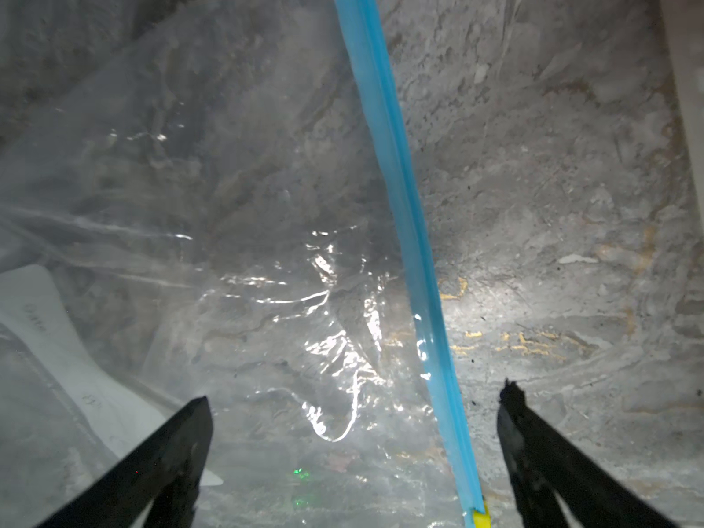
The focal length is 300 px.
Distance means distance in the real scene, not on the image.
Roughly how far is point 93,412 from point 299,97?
0.684 feet

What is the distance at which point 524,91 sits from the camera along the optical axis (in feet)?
0.334

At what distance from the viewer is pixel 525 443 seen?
0.086 m

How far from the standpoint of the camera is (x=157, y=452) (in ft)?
0.236

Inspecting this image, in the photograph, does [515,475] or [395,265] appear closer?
[515,475]

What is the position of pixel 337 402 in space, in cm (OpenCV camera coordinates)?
(-0.8, 6.7, 15.9)

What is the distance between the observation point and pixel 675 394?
135 millimetres

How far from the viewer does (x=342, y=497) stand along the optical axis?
18.3 cm

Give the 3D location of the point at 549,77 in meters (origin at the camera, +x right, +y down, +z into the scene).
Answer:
(0.069, -0.061, 0.099)

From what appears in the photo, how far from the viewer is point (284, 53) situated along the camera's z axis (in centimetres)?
10.7

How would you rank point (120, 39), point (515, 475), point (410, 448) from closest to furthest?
point (515, 475) → point (120, 39) → point (410, 448)

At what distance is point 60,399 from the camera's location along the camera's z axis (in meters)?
0.184

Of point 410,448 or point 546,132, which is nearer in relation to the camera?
point 546,132

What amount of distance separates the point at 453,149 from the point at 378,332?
0.082m

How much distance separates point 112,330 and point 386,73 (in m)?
0.180

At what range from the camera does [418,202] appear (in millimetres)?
119

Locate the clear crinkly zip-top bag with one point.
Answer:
[170, 205]

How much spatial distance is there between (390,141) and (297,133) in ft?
0.122
